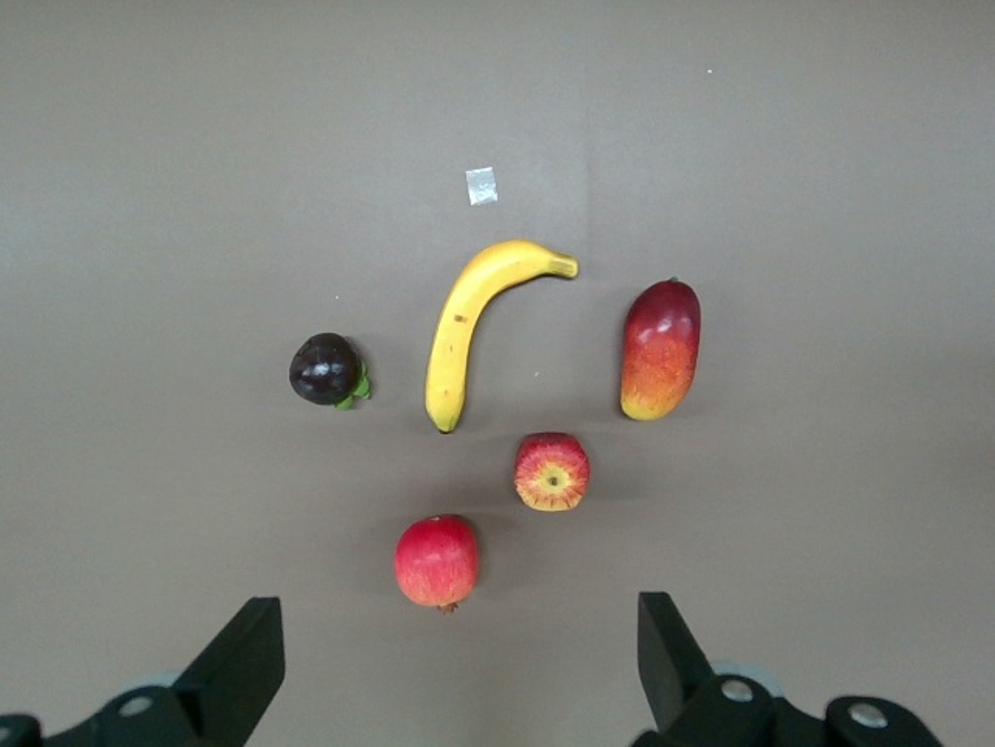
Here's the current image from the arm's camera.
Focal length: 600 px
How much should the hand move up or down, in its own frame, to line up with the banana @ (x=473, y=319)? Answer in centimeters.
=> In the tool frame, the vertical correction needed to align with the banana @ (x=473, y=319) is 8.3 centimeters up.
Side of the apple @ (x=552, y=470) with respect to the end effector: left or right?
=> Right for the apple @ (x=552, y=470).
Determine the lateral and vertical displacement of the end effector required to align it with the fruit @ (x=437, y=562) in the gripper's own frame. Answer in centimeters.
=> Aligning the claw with the fruit @ (x=437, y=562) in the gripper's frame takes 4.6 centimeters left and 12.4 centimeters down.
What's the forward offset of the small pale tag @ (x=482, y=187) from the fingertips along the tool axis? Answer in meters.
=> About 0.380 meters.
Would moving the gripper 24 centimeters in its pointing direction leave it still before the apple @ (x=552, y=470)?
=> yep
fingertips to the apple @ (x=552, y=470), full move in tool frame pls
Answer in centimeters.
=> The fingertips will meet the apple @ (x=552, y=470) after a gripper-frame move of 5.2 centimeters right, 4.3 centimeters down and 33.8 centimeters forward.
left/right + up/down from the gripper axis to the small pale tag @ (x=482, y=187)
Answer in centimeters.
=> The alignment correction needed for the small pale tag @ (x=482, y=187) in the tool frame is 0.8 centimeters left and 19.8 centimeters up.
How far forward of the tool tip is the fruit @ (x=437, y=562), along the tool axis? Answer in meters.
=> I'd say 0.342 meters.
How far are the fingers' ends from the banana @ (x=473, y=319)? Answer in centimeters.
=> roughly 36.9 centimeters
